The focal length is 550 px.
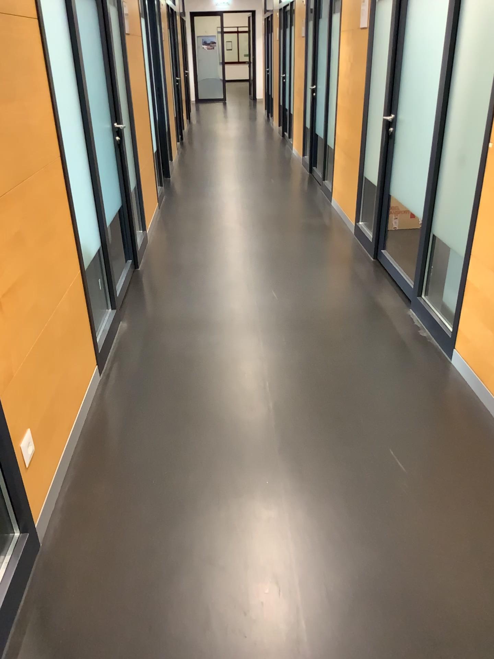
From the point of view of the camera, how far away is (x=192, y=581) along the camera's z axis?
167 cm

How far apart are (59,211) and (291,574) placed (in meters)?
1.60

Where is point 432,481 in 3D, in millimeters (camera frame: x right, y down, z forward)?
(696, 594, 2037)

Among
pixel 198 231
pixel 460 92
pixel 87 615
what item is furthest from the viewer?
pixel 198 231

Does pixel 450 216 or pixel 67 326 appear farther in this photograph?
pixel 450 216

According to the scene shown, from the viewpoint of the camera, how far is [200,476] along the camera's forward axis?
2092 millimetres

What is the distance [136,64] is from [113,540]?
11.8 feet

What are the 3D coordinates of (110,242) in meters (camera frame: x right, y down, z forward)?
(-0.82, -0.49, 3.30)

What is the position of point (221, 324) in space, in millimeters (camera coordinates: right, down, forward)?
(-147, 12, 3264)

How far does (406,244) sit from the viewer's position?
4461 millimetres

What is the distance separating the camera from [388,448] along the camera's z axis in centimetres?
222

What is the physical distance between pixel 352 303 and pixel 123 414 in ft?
5.53

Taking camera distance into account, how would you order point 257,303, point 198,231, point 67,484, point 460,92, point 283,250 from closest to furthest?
point 67,484 < point 460,92 < point 257,303 < point 283,250 < point 198,231

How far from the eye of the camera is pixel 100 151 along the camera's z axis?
9.53 feet

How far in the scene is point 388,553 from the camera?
1749mm

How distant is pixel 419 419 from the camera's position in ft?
7.82

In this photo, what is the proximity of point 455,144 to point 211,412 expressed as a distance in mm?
1786

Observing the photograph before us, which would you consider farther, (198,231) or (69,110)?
(198,231)

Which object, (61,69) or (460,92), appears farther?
(460,92)

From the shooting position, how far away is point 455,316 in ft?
9.22

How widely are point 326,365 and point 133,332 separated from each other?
1148 mm

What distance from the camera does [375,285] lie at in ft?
12.3

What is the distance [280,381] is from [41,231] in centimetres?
131
